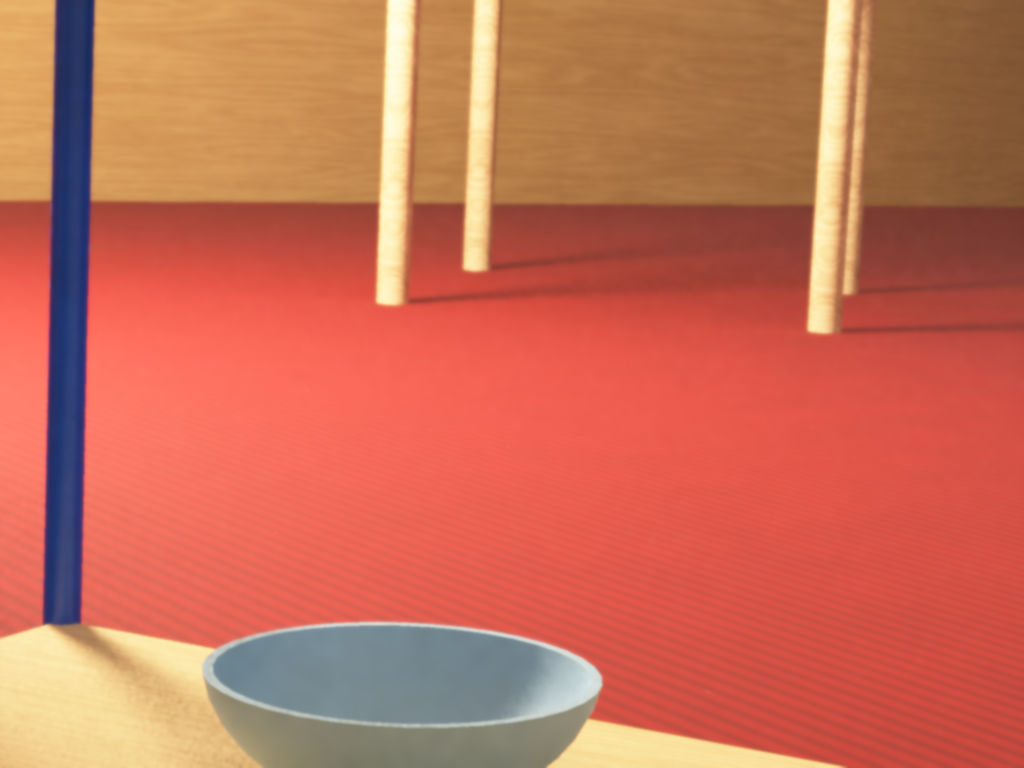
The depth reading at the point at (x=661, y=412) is 1481 millimetres.
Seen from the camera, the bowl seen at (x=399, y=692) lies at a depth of 688 millimetres.
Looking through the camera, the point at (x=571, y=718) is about 616 millimetres away.
